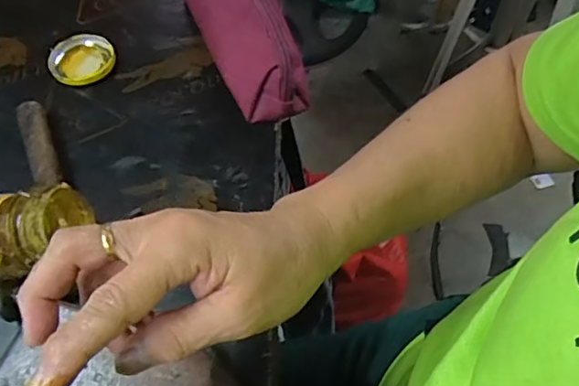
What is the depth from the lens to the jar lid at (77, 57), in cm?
50.1
